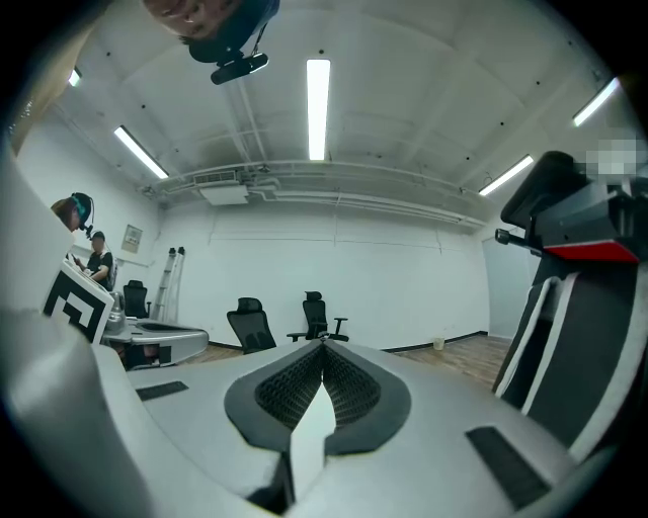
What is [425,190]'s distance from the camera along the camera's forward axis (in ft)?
9.65

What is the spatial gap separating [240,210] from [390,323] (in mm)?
3658

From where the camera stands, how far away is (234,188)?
87.49 inches

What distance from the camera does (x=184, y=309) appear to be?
92.25 inches

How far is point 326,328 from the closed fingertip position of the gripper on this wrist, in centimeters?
250.8

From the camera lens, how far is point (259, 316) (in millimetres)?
1684

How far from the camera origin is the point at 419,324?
8.478 feet

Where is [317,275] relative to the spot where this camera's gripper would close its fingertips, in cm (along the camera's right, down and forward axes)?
(-12.2, 15.2, 256.7)

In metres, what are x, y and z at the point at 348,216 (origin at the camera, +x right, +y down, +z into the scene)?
(0.481, -0.964, 2.957)

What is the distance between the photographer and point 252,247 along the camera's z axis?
2689mm

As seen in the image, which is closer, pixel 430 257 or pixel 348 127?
pixel 348 127

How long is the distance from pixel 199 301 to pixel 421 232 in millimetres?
4781

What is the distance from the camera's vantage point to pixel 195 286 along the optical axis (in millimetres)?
2453

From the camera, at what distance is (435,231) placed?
3.05 meters

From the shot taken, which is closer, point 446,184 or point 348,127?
point 348,127

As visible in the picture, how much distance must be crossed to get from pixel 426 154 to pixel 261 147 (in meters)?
3.01

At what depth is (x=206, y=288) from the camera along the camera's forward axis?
246.5 cm

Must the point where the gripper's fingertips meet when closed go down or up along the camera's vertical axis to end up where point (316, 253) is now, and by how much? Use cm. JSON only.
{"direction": "up", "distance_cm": 24.6}

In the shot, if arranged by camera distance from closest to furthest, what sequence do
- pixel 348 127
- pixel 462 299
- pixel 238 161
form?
pixel 348 127
pixel 238 161
pixel 462 299

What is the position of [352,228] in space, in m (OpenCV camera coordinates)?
(0.547, -0.702, 2.905)

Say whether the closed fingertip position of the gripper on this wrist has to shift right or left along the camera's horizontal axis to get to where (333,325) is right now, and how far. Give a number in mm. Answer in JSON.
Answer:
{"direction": "right", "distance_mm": 159}

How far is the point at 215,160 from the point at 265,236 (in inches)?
72.43

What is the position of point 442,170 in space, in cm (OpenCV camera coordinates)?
(257.8, -204.9, 253.0)

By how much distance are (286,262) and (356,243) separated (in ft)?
4.46

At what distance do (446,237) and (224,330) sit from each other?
5073 mm

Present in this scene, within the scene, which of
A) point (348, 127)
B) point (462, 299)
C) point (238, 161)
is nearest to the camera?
point (348, 127)

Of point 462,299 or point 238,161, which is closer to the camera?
point 238,161
